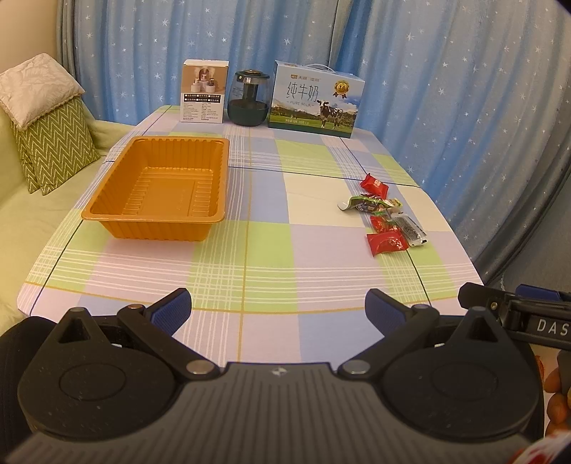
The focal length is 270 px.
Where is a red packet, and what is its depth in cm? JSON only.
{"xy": [373, 186], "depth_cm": 57.4}
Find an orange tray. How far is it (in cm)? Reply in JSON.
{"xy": [163, 189], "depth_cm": 47.8}
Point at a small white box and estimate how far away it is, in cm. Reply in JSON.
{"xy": [203, 82], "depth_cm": 67.1}
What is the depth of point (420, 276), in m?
0.412
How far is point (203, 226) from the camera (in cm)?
36.3
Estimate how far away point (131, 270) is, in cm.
33.2
